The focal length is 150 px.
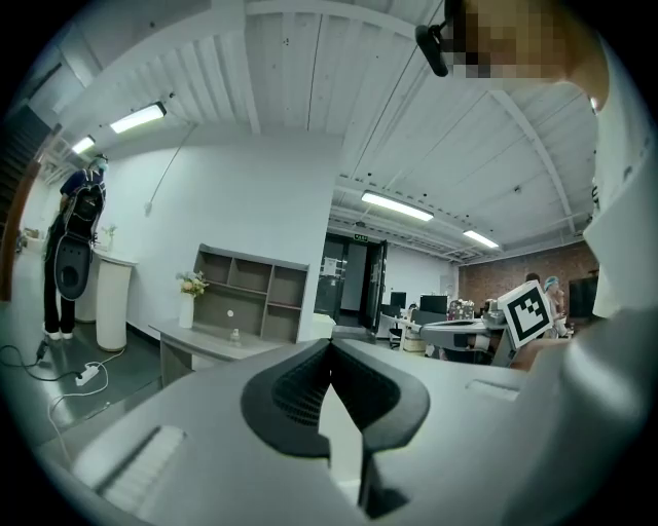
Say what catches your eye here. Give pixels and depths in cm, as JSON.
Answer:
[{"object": "desk", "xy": [207, 344], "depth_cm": 67.3}]

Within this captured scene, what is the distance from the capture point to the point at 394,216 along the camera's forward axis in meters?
2.95

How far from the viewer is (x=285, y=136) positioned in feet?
4.59

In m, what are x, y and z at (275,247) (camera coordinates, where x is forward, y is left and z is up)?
(1.201, 0.418, 0.115)

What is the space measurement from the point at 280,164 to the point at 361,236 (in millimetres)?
2579

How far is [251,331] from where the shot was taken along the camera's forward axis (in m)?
1.06

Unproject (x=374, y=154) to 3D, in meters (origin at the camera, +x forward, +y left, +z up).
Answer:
(1.690, -0.599, 1.355)

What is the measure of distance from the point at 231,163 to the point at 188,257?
985 millimetres

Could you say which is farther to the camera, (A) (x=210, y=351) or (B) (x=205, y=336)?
(B) (x=205, y=336)

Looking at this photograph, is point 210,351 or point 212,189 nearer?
point 210,351

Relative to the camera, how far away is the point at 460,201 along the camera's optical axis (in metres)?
2.06

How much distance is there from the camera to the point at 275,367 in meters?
0.07

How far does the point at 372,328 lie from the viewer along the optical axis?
3365mm

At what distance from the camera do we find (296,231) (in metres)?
1.25

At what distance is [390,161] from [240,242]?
6.576 feet

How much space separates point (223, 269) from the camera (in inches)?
43.03

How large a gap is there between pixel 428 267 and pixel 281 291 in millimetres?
4414

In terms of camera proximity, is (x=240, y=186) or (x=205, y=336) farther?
(x=240, y=186)
